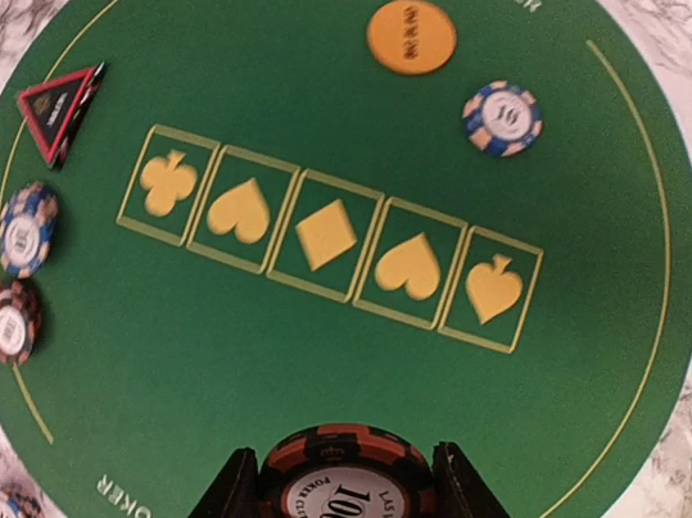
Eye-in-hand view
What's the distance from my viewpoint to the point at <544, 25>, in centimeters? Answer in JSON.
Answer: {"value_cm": 22.9}
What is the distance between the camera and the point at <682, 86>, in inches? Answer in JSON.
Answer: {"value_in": 9.1}
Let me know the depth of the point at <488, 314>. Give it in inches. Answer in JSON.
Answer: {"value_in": 8.7}
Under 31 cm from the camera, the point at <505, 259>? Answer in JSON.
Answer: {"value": true}
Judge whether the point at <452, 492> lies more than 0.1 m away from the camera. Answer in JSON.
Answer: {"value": false}
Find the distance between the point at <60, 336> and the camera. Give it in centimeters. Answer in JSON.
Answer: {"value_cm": 21.7}
